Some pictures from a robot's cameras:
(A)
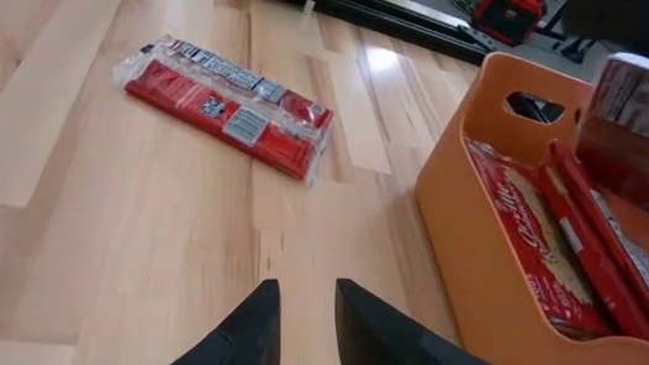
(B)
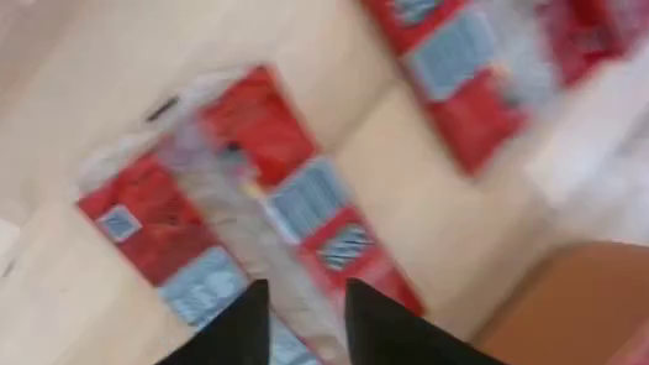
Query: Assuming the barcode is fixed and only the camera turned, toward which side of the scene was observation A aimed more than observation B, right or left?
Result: right
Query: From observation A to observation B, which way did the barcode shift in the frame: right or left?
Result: right
